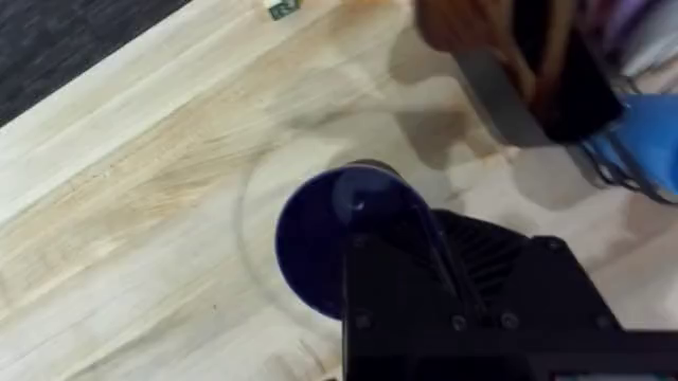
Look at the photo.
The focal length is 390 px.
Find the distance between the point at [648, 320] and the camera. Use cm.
37.6 cm
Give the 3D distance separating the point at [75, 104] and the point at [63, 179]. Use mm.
81 mm
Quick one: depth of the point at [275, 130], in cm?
39.6 cm
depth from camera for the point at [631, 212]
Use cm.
37.5 cm
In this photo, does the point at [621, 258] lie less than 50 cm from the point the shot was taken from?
yes
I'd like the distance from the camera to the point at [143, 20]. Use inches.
50.9 in
